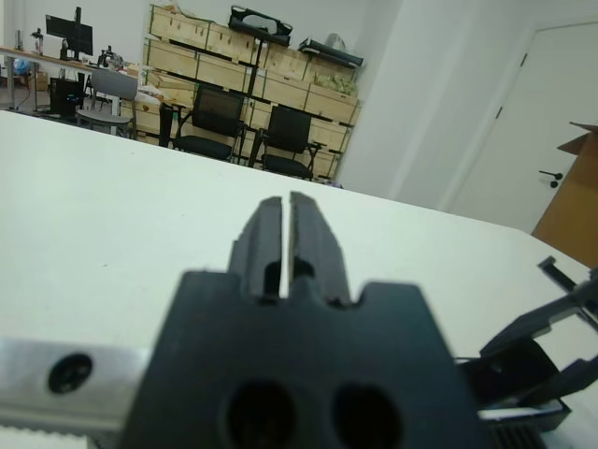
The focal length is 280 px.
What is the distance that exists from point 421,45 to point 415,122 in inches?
24.47

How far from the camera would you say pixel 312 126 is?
2.608m

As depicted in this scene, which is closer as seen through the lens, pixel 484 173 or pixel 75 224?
pixel 75 224

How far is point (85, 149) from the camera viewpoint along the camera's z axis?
478 millimetres

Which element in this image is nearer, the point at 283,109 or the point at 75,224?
the point at 75,224

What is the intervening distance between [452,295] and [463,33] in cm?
293.7

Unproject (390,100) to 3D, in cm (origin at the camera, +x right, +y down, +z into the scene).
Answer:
(97.3, -113.6, 249.8)

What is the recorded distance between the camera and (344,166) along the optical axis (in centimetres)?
269.1

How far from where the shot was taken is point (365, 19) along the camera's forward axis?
280.2cm

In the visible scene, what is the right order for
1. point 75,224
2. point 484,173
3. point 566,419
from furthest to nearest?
point 484,173 > point 75,224 > point 566,419

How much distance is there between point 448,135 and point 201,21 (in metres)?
2.403

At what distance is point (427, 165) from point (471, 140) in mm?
440

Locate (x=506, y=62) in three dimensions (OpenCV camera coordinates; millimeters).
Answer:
(1974, -1441, 2375)

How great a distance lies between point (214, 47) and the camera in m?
2.336

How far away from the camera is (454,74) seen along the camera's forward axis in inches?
95.22

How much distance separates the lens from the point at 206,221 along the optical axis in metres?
0.359

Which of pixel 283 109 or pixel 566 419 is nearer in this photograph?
pixel 566 419

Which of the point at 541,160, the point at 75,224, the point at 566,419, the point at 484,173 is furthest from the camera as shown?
the point at 484,173

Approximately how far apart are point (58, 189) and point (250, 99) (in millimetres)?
2370

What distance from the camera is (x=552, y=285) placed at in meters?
0.463

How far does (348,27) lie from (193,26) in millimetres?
1560

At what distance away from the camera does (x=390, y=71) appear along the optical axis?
241.8 cm

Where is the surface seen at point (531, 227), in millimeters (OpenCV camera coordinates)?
(1784, 14, 1957)
